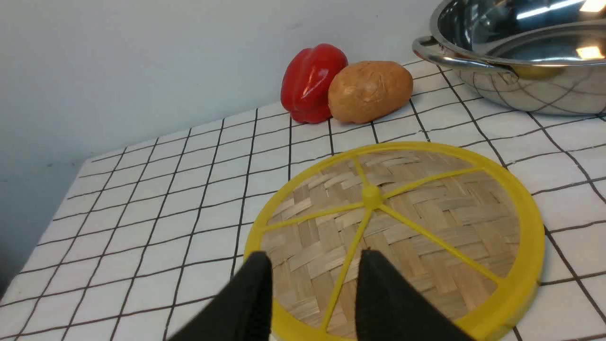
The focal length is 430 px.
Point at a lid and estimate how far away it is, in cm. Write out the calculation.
Location: (393, 227)
Edge pixels: (246, 241), (544, 241)
Apparent size = 544 - 246 = 298 px
Actual size ≈ 21.7 cm
Distance = focal length * actual size / apparent size = 430 * 21.7 / 298 = 31.3 cm
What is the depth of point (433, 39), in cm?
43.2
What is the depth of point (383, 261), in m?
0.108
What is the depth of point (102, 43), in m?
0.501
